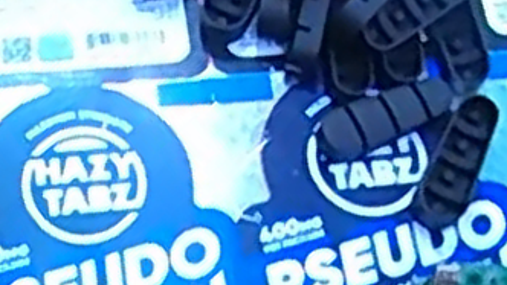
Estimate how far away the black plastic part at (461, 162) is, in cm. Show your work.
Opposite edges: (486, 96), (428, 228)
True size ~ 4.8 cm
Size in the image = sqrt((486 - 428)**2 + (228 - 96)**2) = 144 px
Focal length ~ 1020 px
Depth = focal length * true size / size in the image = 1020 * 4.8 / 144 = 34.0 cm
